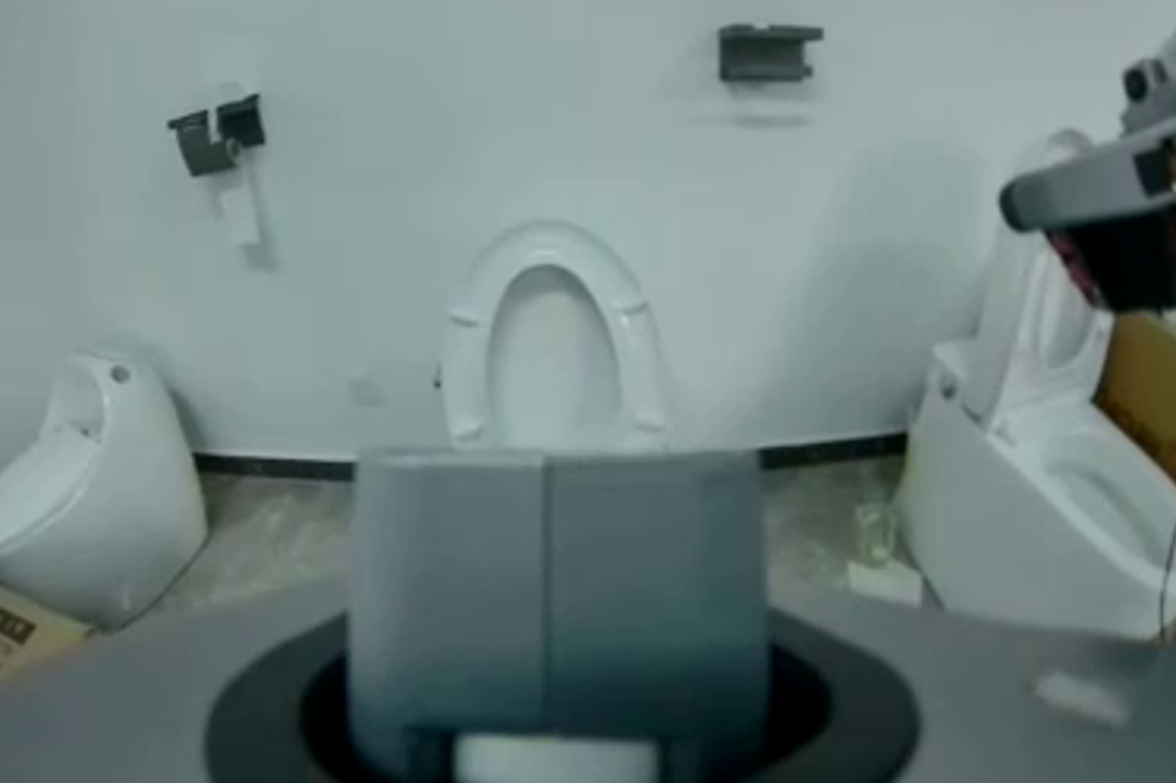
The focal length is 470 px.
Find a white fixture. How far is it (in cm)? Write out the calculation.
Location: (495, 378)
Endpoints: (448, 336), (655, 336)
Apparent size = 655 - 448 = 207 px
True size ~ 30.6 cm
Depth = focal length * true size / apparent size = 470 * 30.6 / 207 = 69.5 cm
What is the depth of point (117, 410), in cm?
89.1
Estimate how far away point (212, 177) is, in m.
0.93
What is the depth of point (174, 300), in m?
1.09
